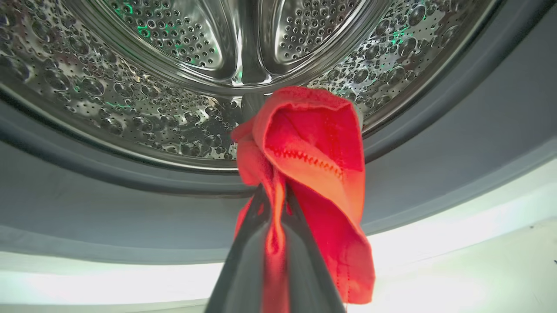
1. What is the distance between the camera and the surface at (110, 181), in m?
0.160 metres
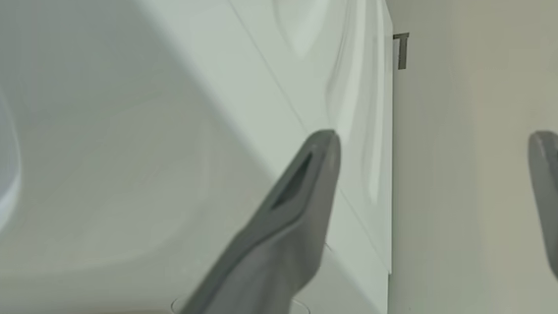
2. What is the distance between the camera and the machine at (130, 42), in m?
0.222 metres
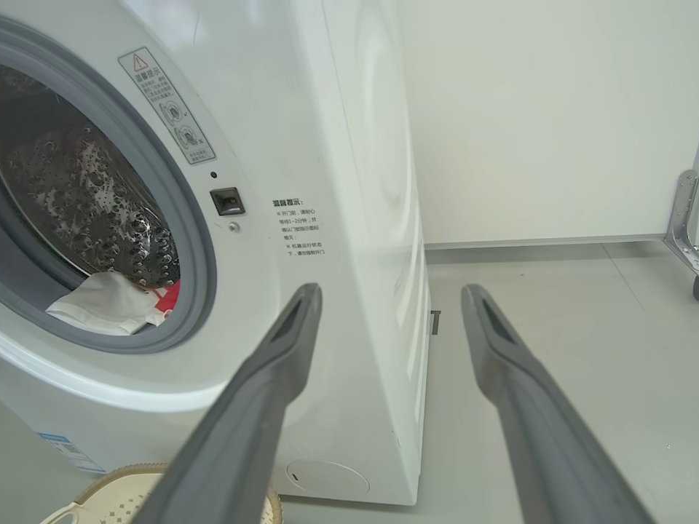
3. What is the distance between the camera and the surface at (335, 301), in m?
0.303 metres
